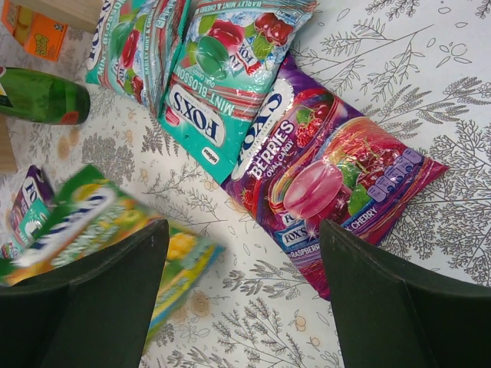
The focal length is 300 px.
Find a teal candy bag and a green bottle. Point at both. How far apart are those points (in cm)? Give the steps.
Teal candy bag: pixel (235, 46), depth ≈ 25.3 cm
Green bottle: pixel (34, 96), depth ≈ 38.0 cm
Gap across the image ≈ 26.1 cm
Depth gap = 38.0 - 25.3 = 12.7 cm
Straight-line distance = √(gap across the image² + depth gap²) = √(26.1² + 12.7²) = 29.0 cm
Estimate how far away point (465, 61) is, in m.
0.193
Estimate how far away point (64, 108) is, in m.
0.413
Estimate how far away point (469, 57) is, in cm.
19.2
